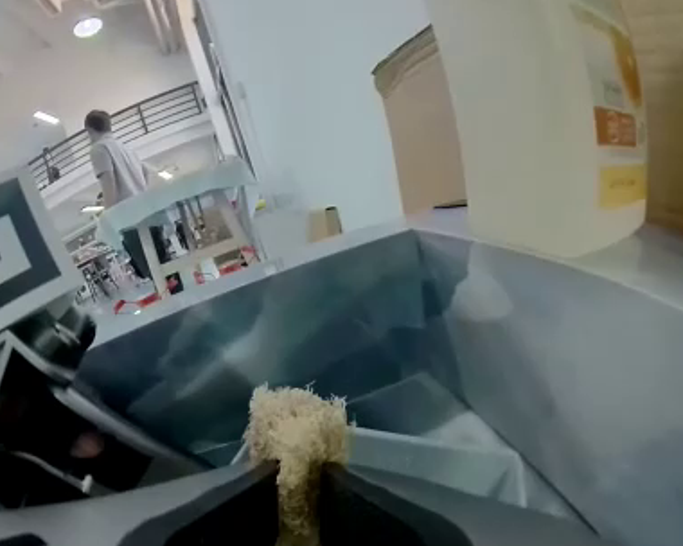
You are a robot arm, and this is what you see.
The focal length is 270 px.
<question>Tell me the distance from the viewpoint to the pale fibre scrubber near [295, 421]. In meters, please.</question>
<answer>roughly 0.103 m</answer>
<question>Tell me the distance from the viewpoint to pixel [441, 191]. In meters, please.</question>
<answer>roughly 0.368 m</answer>
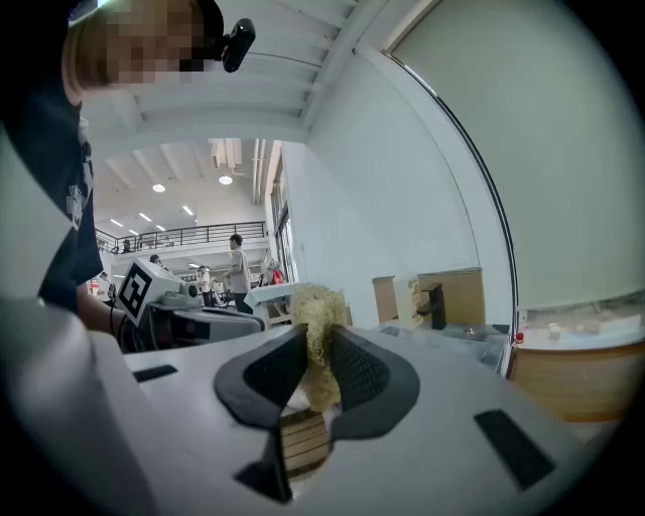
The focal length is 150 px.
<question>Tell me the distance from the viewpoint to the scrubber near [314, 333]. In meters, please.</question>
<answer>roughly 0.098 m</answer>
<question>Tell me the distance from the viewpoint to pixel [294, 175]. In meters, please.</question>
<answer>roughly 2.227 m</answer>
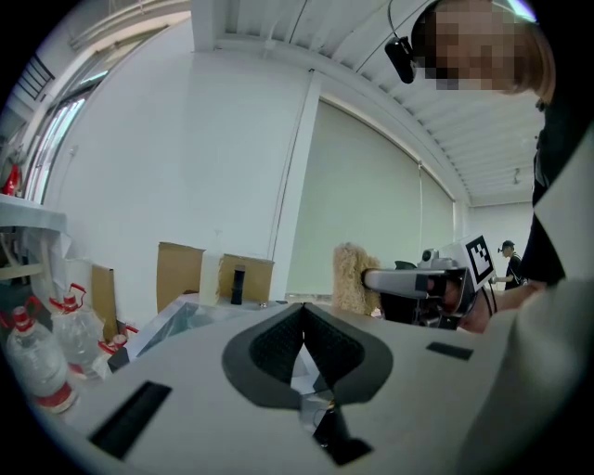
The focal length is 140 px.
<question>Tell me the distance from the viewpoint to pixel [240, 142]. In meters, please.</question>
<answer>roughly 0.698 m</answer>
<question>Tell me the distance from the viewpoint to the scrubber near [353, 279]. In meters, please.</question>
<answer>roughly 0.149 m</answer>
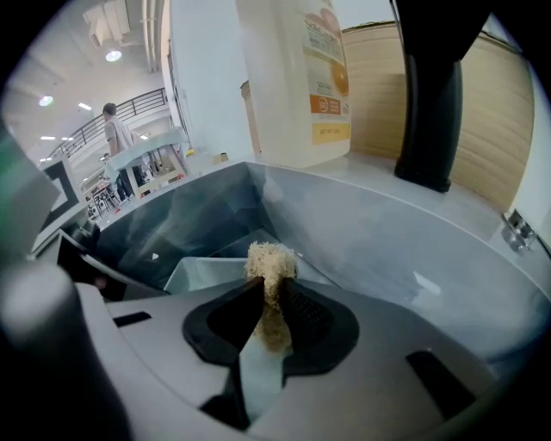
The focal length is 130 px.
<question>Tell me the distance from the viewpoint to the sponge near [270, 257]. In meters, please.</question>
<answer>roughly 0.116 m</answer>
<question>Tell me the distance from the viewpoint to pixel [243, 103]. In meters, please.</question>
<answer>roughly 0.360 m</answer>
